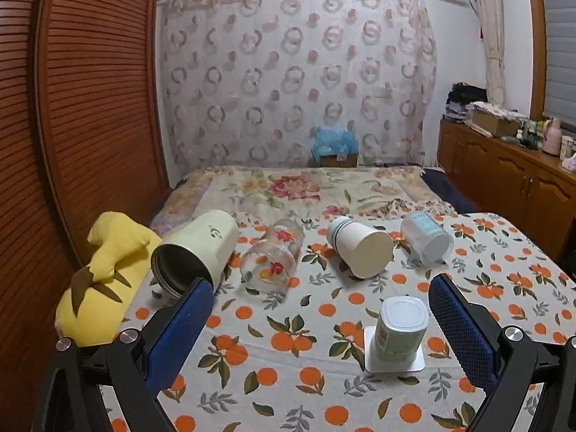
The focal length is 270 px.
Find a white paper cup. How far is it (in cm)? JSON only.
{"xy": [364, 247], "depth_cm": 33.9}
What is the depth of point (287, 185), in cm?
136.2
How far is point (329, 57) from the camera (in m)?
1.944
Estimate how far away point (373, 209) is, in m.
1.105
